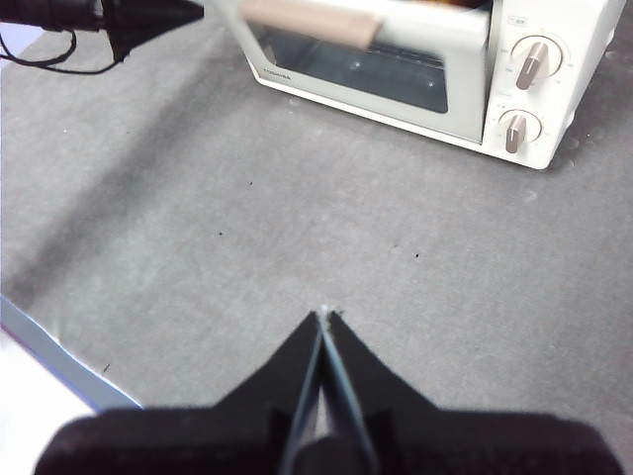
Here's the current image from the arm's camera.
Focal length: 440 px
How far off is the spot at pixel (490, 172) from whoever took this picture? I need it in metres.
0.472 m
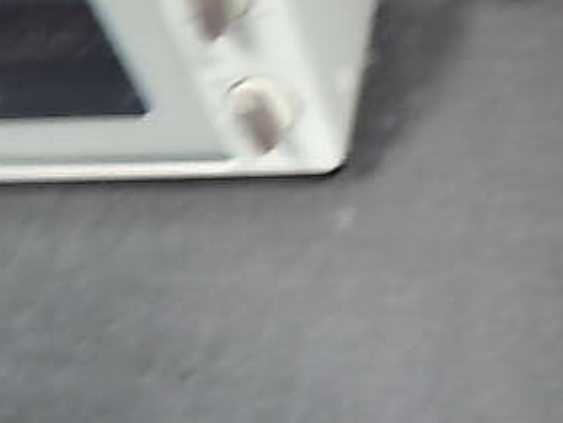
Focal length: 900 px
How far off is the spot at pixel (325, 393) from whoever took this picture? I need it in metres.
0.452 m
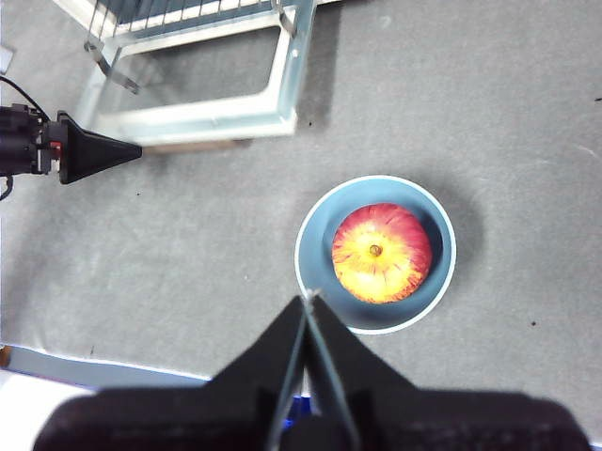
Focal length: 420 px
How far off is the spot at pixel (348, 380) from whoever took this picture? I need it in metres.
0.082 m
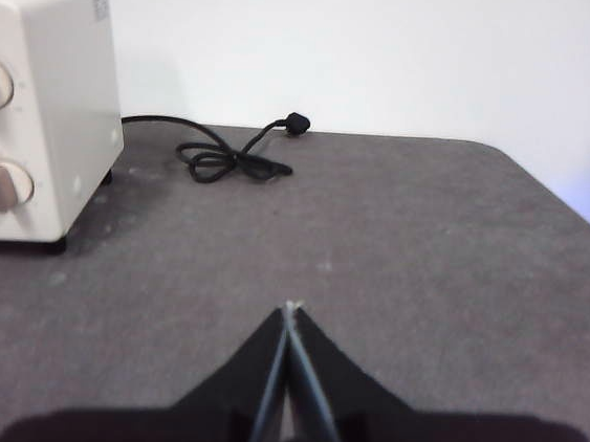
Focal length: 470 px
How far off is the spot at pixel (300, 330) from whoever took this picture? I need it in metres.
0.111 m
